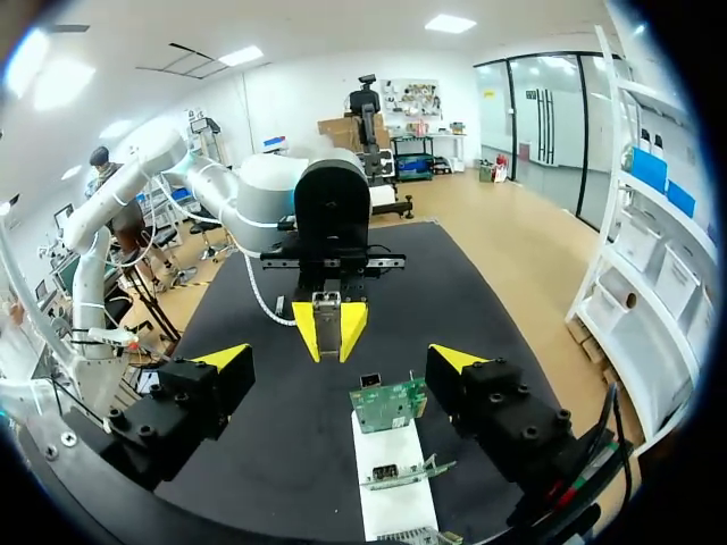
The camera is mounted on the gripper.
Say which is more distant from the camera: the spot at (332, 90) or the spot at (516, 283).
The spot at (332, 90).
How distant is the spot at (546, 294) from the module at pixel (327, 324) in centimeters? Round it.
About 180 centimetres.
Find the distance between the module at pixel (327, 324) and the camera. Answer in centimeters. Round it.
About 12 centimetres.
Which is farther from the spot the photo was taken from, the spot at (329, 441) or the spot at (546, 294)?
The spot at (546, 294).
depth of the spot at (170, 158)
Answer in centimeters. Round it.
About 39 centimetres.
